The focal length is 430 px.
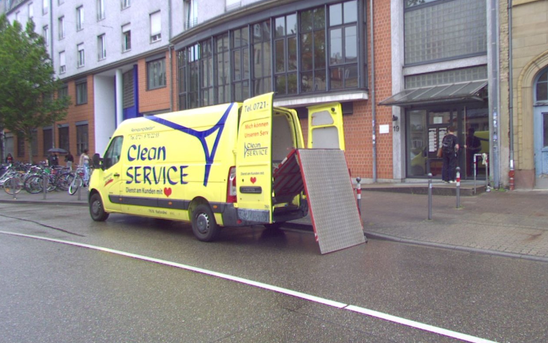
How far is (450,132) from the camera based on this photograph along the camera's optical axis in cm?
1302

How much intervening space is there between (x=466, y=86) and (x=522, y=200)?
4.50 m

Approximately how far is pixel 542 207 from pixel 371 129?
7270 millimetres

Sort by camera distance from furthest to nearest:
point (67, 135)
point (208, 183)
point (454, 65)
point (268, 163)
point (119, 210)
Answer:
point (67, 135) → point (454, 65) → point (119, 210) → point (208, 183) → point (268, 163)

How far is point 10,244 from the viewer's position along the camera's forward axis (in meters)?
8.40

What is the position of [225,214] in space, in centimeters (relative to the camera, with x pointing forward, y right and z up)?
(749, -80, -70)

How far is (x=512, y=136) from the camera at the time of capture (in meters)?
12.2

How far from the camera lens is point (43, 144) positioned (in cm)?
4064

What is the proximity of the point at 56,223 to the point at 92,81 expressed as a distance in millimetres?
24533

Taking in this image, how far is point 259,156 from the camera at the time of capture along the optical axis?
6867 mm

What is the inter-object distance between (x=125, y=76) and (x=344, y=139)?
27.2m

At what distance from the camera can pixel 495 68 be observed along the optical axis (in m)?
12.3

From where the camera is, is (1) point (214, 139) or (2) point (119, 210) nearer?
(1) point (214, 139)

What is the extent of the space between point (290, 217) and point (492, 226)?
3788mm

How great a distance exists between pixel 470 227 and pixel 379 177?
773cm

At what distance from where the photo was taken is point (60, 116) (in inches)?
1267

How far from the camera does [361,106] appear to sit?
16.0m

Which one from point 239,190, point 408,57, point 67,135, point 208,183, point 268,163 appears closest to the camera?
point 268,163

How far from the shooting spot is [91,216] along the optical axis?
11171mm

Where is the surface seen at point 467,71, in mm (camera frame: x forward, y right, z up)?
(13507, 6323, 3178)

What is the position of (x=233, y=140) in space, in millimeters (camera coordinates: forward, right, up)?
(7463, -676, 520)

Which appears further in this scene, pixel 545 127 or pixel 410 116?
pixel 410 116

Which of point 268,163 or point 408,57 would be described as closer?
point 268,163
